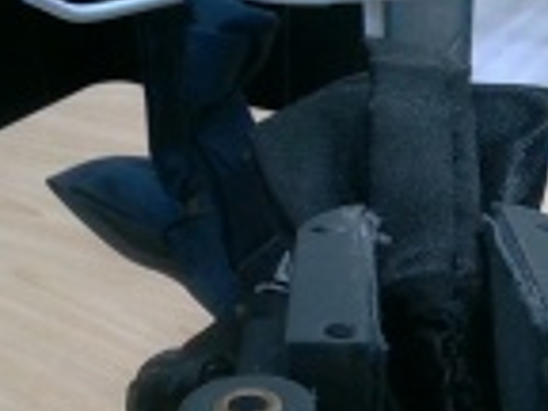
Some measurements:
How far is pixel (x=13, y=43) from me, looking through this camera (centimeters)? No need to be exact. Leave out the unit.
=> 144
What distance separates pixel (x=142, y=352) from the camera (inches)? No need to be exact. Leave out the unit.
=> 16
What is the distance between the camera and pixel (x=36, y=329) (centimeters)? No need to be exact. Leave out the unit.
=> 43
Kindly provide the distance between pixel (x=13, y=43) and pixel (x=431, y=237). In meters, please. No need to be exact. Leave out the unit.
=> 1.44
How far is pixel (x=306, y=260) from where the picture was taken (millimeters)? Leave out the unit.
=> 91
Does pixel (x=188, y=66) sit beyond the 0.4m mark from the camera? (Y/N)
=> N
